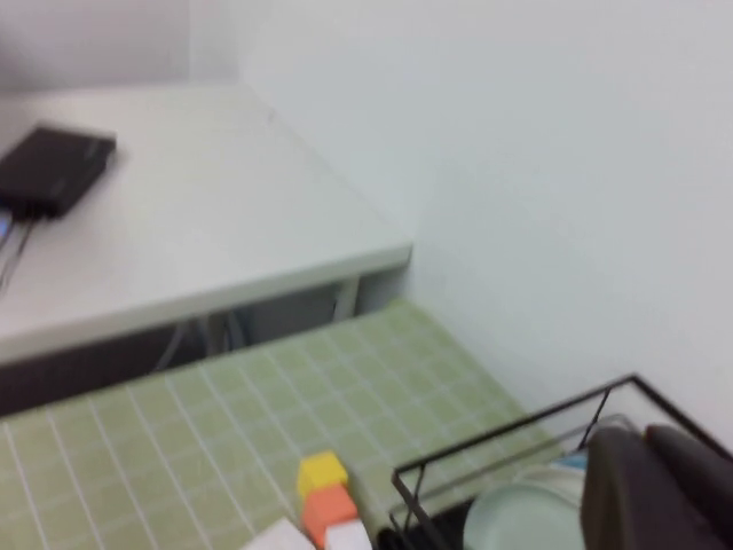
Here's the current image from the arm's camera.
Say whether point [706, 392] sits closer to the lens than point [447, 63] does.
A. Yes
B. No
A

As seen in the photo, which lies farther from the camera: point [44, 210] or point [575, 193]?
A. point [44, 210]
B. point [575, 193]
A

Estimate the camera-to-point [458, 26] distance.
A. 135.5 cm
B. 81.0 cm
B

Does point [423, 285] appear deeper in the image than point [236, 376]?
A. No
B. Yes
B

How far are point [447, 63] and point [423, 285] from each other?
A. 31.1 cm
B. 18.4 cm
A

